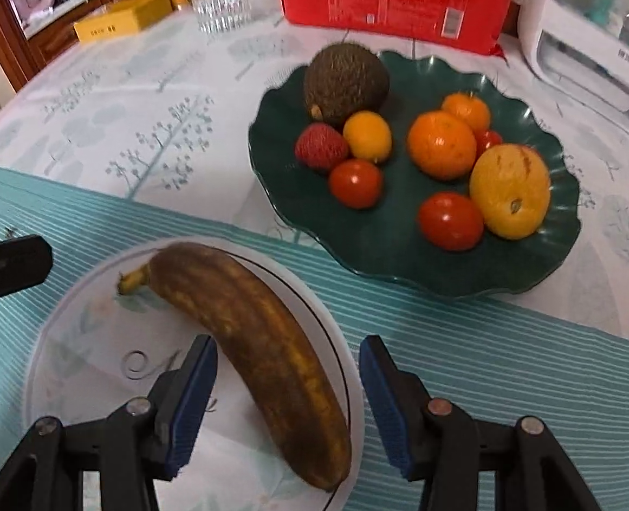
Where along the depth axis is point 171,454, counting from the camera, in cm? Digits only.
5.9
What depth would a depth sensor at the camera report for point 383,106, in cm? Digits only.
24.3
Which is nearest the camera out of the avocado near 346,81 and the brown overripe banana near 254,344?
brown overripe banana
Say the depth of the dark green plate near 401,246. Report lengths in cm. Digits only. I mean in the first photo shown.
17.8
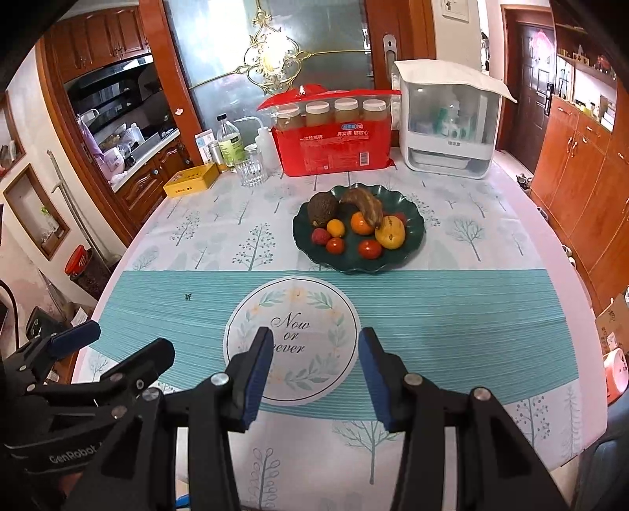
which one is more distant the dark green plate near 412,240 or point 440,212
point 440,212
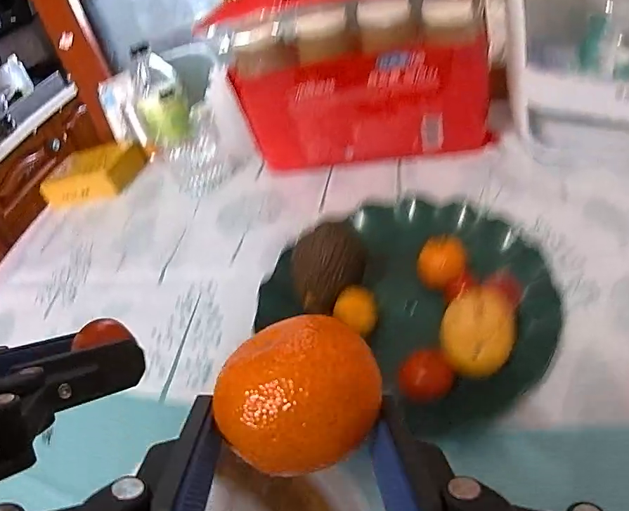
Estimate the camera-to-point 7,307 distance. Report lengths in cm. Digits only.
48.9
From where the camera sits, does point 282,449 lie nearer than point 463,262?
Yes.
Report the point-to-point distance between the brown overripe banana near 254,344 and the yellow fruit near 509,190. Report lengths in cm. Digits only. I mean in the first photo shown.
15.0
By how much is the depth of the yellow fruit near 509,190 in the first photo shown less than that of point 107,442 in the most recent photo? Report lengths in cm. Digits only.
15.0
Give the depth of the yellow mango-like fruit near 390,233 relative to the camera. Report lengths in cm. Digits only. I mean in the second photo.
36.8
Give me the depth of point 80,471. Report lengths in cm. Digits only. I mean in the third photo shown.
28.7
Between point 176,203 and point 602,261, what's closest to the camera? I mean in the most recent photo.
point 602,261
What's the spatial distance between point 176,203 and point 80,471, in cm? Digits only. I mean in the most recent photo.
36.9
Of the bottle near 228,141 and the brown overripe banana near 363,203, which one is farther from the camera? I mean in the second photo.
bottle
